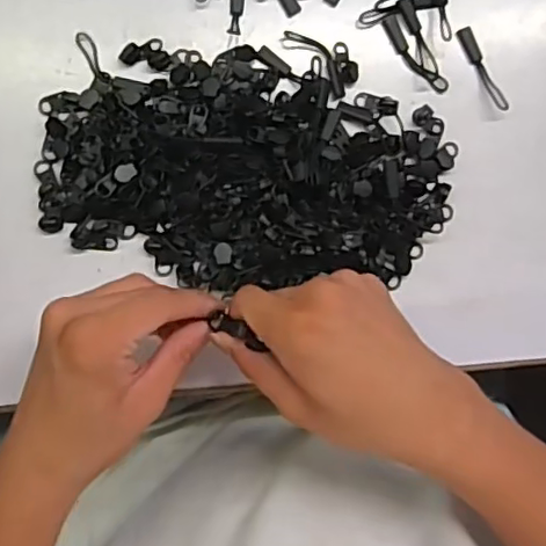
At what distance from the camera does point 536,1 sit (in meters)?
0.416

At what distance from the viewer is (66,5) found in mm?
393

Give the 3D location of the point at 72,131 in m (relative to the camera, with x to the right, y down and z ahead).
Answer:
(-0.120, -0.085, 0.394)

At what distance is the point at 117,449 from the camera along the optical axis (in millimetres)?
326

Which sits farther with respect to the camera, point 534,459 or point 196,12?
point 196,12

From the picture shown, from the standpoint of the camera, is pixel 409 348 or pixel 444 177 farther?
pixel 444 177

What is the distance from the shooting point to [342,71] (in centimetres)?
40.7

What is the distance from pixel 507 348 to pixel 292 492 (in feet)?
0.530

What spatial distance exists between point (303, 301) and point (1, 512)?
0.167 m

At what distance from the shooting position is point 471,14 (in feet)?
1.350

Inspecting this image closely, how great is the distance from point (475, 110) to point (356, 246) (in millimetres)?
118

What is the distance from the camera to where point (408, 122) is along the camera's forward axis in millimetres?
411

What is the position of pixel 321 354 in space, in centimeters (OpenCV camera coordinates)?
(2.2, 3.4, 29.8)

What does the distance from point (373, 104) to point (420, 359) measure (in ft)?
0.556

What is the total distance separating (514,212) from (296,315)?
198 millimetres

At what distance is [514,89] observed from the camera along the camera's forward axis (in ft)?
1.364

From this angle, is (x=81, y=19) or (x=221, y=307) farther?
(x=81, y=19)

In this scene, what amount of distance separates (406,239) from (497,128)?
3.73 inches

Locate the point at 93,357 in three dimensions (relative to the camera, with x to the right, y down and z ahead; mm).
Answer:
(-79, 36, 305)

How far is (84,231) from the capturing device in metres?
0.399

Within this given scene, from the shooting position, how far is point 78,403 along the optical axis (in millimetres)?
311
